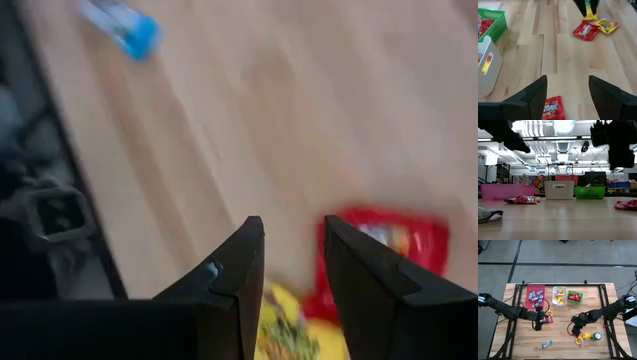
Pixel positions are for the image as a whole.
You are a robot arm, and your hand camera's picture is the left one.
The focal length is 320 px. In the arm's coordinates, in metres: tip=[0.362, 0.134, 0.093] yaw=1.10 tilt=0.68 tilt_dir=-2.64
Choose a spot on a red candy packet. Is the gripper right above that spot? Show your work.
Red candy packet: pixel (403, 240)
Where the gripper would land: (374, 211)
Gap right in the image: about 0.016 m
Gap up in the image: about -0.014 m
Image right, in the arm's axes = (cos(yaw), sin(yaw)) = (cos(1.10), sin(1.10)) = (0.454, 0.891)
Image up, in the arm's axes = (-sin(yaw), cos(yaw)) = (-0.891, 0.454)
Move = gap right * image right + gap up * image up = 0.016 * (0.454, 0.891) + (-0.014) * (-0.891, 0.454) = (0.020, 0.008) m
Goal = tip + move = (0.362, 0.134) + (0.020, 0.008) = (0.382, 0.142) m
Distance to move = sqrt(0.020^2 + 0.008^2) = 0.022 m
Lined up (within 0.02 m)? 0.022 >= 0.02, so no
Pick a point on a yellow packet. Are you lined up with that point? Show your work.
Yellow packet: pixel (287, 330)
Where the gripper would land: (374, 211)
Gap right in the image: about -0.050 m
Gap up in the image: about -0.075 m
Image right, in the arm's axes = (cos(yaw), sin(yaw)) = (cos(1.10), sin(1.10)) = (0.454, 0.891)
Image up, in the arm's axes = (-sin(yaw), cos(yaw)) = (-0.891, 0.454)
Move = gap right * image right + gap up * image up = -0.050 * (0.454, 0.891) + (-0.075) * (-0.891, 0.454) = (0.044, -0.079) m
Goal = tip + move = (0.362, 0.134) + (0.044, -0.079) = (0.406, 0.055) m
Distance to move = sqrt(0.044^2 + (-0.079)^2) = 0.090 m
Lined up (within 0.02 m)? 0.090 >= 0.02, so no
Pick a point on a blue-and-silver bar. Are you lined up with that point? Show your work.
Blue-and-silver bar: pixel (123, 24)
Where the gripper would land: (374, 211)
Gap right in the image: about -0.192 m
Gap up in the image: about 0.144 m
Image right, in the arm's axes = (cos(yaw), sin(yaw)) = (cos(1.10), sin(1.10)) = (0.454, 0.891)
Image up, in the arm's axes = (-sin(yaw), cos(yaw)) = (-0.891, 0.454)
Move = gap right * image right + gap up * image up = -0.192 * (0.454, 0.891) + 0.144 * (-0.891, 0.454) = (-0.215, -0.106) m
Goal = tip + move = (0.362, 0.134) + (-0.215, -0.106) = (0.147, 0.028) m
Distance to move = sqrt((-0.215)^2 + (-0.106)^2) = 0.240 m
Lined up (within 0.02 m)? 0.240 >= 0.02, so no
